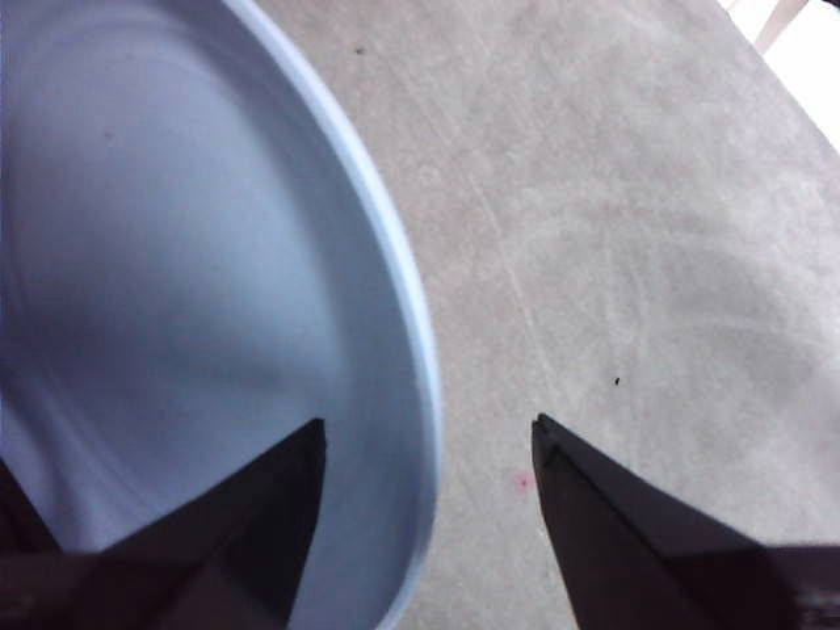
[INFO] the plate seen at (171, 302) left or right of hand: left
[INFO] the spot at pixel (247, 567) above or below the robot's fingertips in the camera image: below
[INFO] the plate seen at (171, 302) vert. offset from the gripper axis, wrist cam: up 1.6 cm
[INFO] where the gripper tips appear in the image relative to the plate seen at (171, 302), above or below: below
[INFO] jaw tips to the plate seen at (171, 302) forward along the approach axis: 5.2 cm
